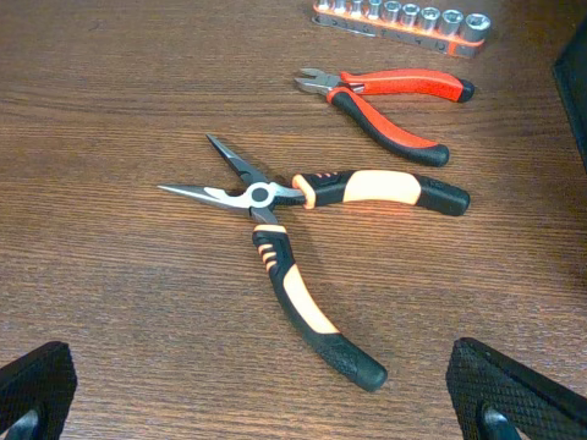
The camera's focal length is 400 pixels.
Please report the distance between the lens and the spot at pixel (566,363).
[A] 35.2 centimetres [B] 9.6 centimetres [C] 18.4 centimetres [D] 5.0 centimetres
[C] 18.4 centimetres
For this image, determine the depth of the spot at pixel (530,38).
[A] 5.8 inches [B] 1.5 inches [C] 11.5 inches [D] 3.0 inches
[C] 11.5 inches
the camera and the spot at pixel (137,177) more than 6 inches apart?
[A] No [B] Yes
[B] Yes
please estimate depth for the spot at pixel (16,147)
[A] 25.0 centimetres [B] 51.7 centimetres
[A] 25.0 centimetres
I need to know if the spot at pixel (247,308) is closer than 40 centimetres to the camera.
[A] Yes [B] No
[A] Yes
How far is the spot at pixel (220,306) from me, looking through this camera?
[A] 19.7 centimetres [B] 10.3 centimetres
[A] 19.7 centimetres
